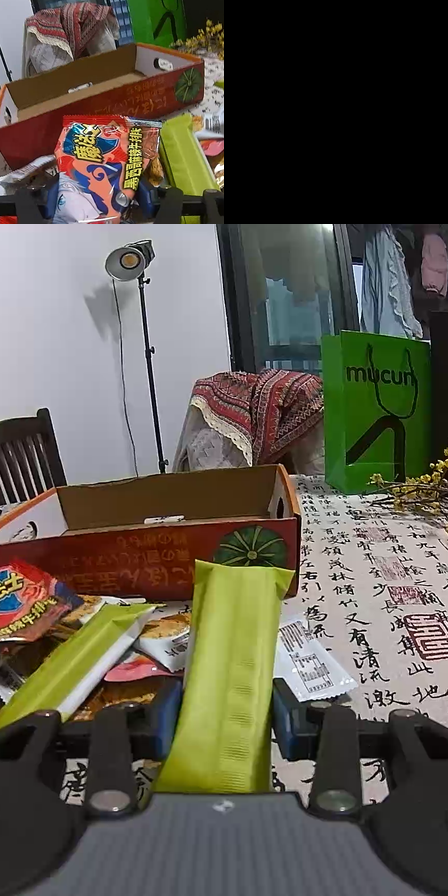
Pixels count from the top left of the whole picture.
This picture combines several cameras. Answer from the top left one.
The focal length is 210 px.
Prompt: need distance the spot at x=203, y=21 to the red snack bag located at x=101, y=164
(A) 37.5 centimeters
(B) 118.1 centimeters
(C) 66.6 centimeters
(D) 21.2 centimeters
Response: (C)

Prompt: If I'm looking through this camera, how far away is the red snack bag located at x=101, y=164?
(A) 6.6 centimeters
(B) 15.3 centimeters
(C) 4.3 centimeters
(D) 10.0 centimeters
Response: (B)

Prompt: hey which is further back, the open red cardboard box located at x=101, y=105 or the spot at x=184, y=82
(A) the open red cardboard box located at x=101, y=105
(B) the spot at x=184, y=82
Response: (B)

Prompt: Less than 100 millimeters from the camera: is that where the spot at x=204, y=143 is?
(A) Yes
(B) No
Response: (B)

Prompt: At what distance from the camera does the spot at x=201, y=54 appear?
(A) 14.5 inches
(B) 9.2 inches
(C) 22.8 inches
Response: (C)

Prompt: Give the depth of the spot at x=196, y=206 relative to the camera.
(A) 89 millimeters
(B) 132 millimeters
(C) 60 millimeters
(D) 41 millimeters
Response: (A)

